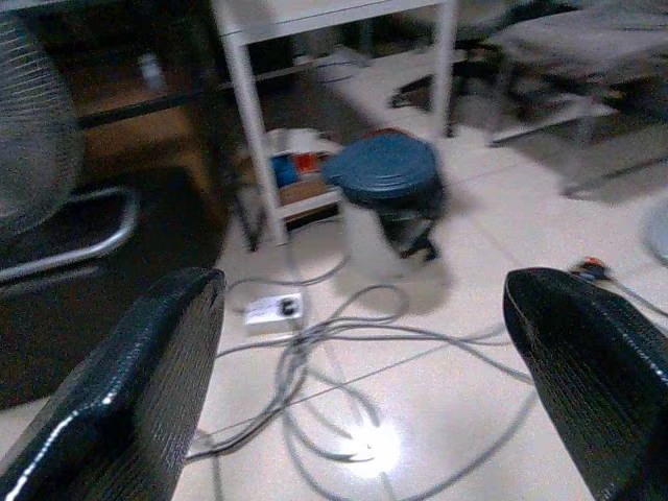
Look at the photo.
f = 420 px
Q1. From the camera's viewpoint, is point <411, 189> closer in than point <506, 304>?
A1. no

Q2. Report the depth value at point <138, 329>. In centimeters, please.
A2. roughly 7 cm

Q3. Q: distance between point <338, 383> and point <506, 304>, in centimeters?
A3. roughly 81 cm

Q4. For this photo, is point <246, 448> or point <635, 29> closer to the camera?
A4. point <246, 448>

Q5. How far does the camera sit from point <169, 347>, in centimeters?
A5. roughly 7 cm

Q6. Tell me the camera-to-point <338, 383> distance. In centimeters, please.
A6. roughly 87 cm

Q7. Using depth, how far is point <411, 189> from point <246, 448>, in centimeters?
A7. roughly 59 cm

